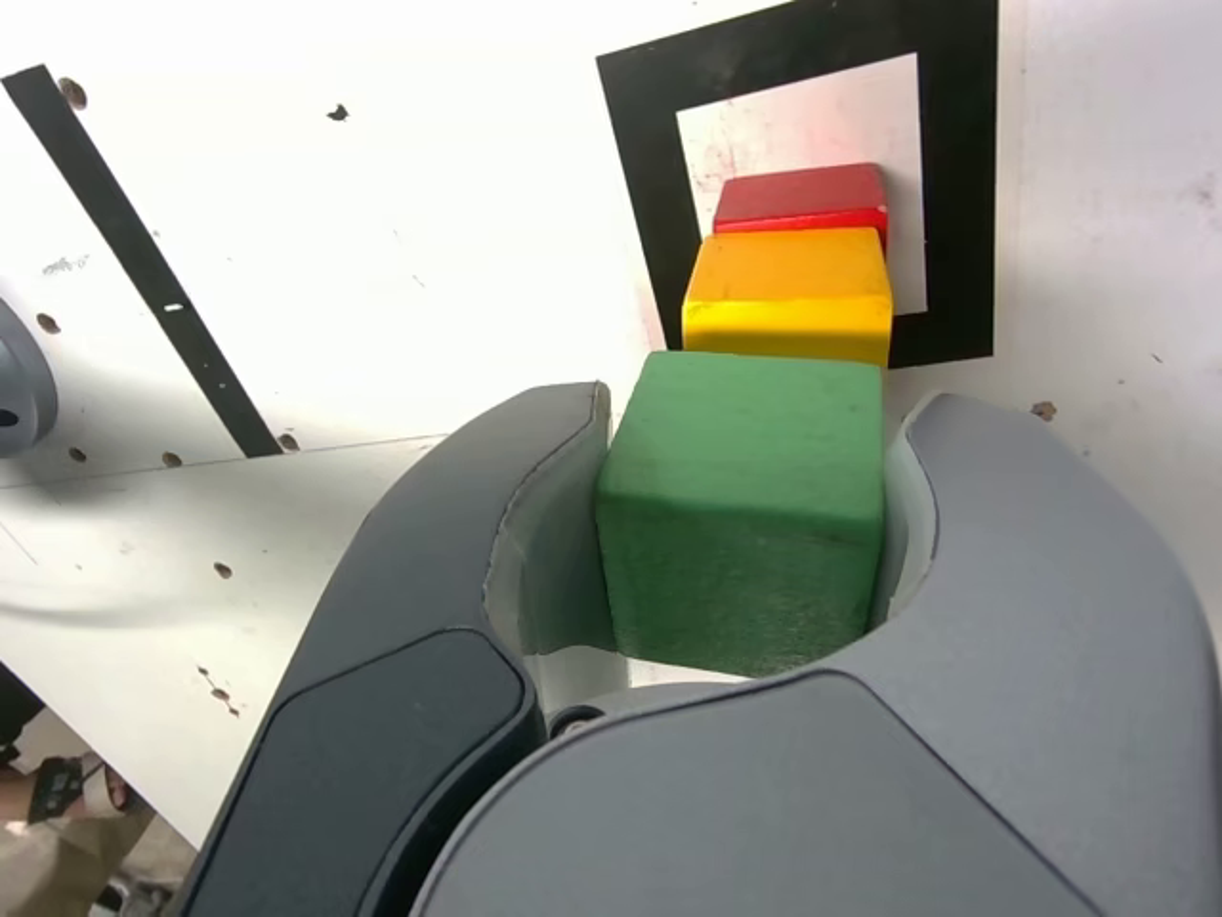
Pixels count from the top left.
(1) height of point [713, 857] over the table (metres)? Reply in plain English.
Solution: It's 0.192 metres up.
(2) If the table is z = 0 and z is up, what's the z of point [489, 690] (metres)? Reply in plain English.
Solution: Its height is 0.178 metres.
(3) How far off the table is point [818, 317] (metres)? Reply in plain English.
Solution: It's 0.082 metres up.
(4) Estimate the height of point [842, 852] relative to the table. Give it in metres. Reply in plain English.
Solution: It's 0.190 metres up.
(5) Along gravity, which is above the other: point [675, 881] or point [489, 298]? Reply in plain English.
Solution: Point [675, 881] is higher.
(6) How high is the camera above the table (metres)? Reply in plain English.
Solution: It's 0.218 metres up.
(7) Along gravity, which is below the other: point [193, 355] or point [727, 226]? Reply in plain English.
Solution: Point [193, 355] is lower.
